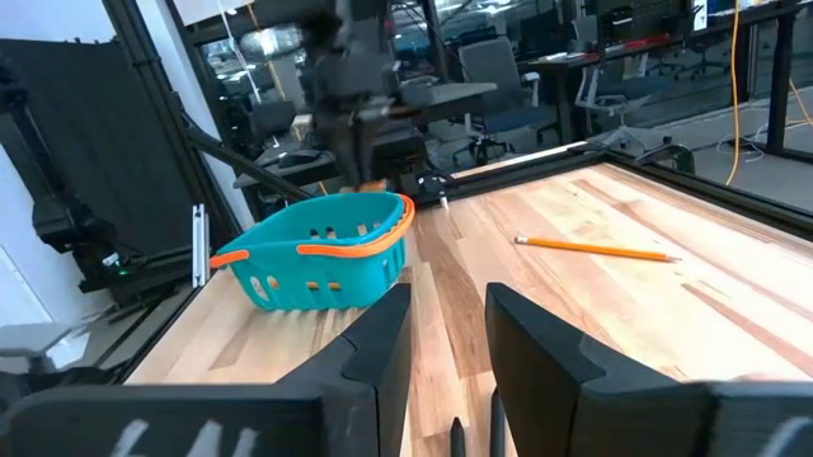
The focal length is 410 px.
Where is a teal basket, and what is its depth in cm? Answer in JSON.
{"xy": [314, 259], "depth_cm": 46.3}
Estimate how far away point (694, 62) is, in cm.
337.5
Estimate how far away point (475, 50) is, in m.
3.13
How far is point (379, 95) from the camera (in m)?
0.41
